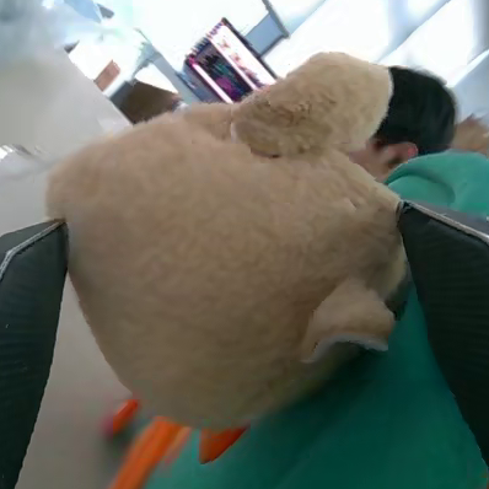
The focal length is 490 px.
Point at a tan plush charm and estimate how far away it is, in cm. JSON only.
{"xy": [236, 258], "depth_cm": 9.6}
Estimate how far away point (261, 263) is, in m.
0.10
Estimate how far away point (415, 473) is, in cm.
8.1
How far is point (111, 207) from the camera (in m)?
0.10
